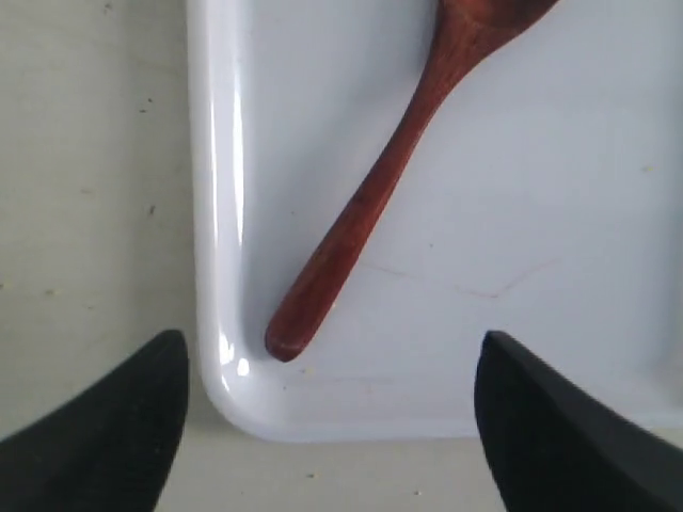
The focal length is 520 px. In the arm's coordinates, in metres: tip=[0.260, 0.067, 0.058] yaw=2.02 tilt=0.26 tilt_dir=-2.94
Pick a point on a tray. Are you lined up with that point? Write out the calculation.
Tray: at (531, 219)
Spot straight below the gripper: (322, 304)
Offset right in the picture ≈ 0.077 m
Offset up in the picture ≈ 0.031 m
Picture right, in the arm's axes = (cos(yaw), sin(yaw)) = (cos(2.02), sin(2.02)) = (-0.434, 0.901)
Picture up, in the arm's axes = (-sin(yaw), cos(yaw)) = (-0.901, -0.434)
Move = offset right × picture right + offset up × picture up = 0.077 × (-0.434, 0.901) + 0.031 × (-0.901, -0.434) = (-0.061, 0.056) m
Goal = tip + move = (0.260, 0.067) + (-0.061, 0.056) = (0.199, 0.123) m
Distance to move = √((-0.061)² + 0.056²) = 0.083 m
Lined up (within 0.02 m)? 0.083 ≥ 0.02, so no
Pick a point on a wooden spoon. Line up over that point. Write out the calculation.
Wooden spoon: at (473, 27)
Spot straight below the gripper: (322, 304)
Offset right in the picture ≈ 0.049 m
Offset up in the picture ≈ 0.094 m
Picture right, in the arm's axes = (cos(yaw), sin(yaw)) = (cos(2.02), sin(2.02)) = (-0.434, 0.901)
Picture up, in the arm's axes = (-sin(yaw), cos(yaw)) = (-0.901, -0.434)
Move = offset right × picture right + offset up × picture up = 0.049 × (-0.434, 0.901) + 0.094 × (-0.901, -0.434) = (-0.106, 0.003) m
Goal = tip + move = (0.260, 0.067) + (-0.106, 0.003) = (0.154, 0.070) m
Distance to move = √((-0.106)² + 0.003²) = 0.106 m
Lined up already (within 0.02 m)? 0.106 ≥ 0.02, so no
